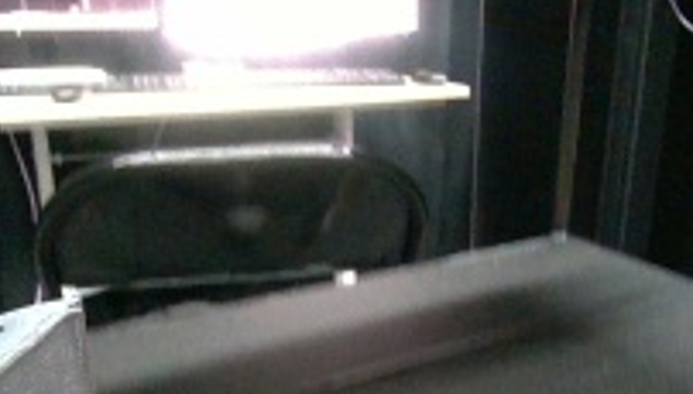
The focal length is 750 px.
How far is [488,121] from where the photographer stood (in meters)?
1.850

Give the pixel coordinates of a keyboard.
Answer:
(204, 80)

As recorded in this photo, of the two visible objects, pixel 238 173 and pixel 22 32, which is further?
pixel 22 32

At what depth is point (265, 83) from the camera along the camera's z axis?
1.826 m

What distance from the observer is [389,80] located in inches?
77.19

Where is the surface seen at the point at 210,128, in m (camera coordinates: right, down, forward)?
(-0.333, -0.165, 1.900)

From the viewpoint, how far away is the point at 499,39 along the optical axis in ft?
5.878

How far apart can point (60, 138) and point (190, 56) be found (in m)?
0.428

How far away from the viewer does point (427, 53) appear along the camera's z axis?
2382 millimetres

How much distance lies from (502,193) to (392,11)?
2.119ft

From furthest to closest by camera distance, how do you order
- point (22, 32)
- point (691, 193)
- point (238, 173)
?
1. point (22, 32)
2. point (691, 193)
3. point (238, 173)

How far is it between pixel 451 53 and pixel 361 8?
413 mm

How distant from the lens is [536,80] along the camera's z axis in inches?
66.56

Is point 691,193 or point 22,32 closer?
point 691,193

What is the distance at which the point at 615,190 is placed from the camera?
151.3cm

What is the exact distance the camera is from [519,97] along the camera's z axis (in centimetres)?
174.9

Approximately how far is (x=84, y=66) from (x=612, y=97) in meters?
1.279

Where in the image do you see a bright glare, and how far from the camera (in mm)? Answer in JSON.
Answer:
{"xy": [289, 5], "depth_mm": 2048}

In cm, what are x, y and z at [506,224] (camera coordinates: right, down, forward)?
(39.9, 7.0, 184.4)
